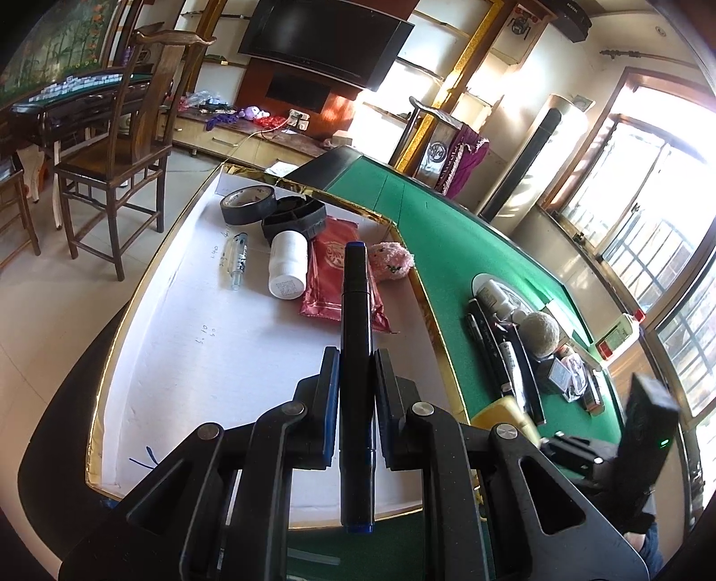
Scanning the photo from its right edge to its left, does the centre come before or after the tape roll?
before

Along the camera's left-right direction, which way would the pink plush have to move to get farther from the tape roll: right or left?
right

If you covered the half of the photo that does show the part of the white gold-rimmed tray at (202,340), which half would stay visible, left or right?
right

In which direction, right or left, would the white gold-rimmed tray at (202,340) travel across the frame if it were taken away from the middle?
left

